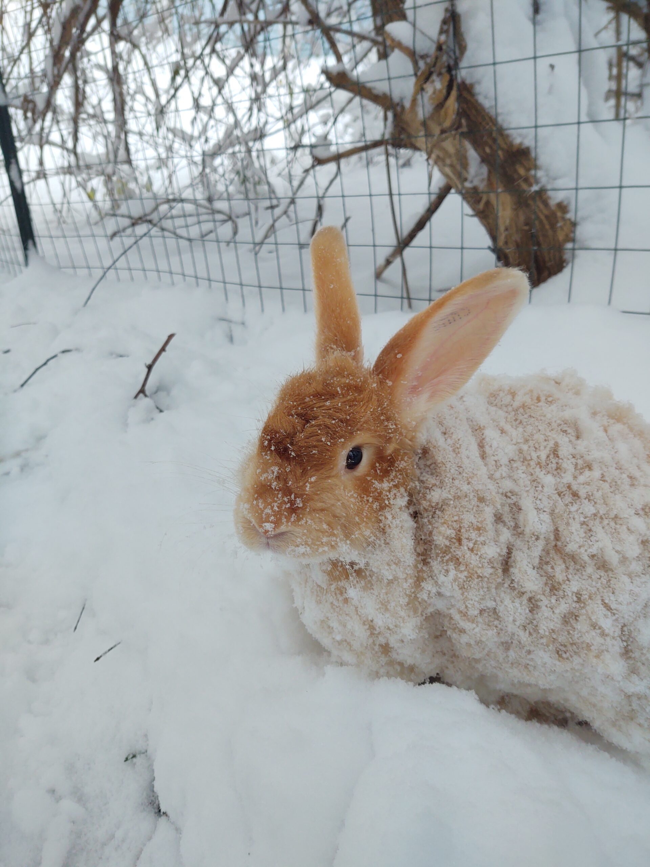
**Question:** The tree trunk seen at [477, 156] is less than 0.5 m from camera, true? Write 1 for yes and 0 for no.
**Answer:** 0

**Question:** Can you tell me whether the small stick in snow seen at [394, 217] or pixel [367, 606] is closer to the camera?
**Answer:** Pixel [367, 606]

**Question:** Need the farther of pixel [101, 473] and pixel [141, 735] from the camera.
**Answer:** Pixel [101, 473]

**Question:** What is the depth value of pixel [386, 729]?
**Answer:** 0.380 m

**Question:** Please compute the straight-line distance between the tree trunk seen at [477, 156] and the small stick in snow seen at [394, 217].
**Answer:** 0.140 m

